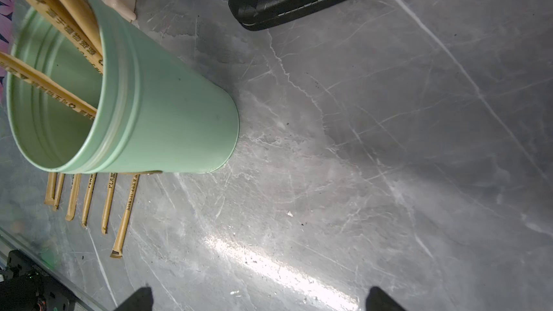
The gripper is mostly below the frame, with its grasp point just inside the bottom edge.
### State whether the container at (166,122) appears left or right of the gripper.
Left, I think.

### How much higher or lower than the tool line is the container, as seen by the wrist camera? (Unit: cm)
Roughly 5.1 cm up.

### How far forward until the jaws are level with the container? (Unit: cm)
Around 9.1 cm forward.

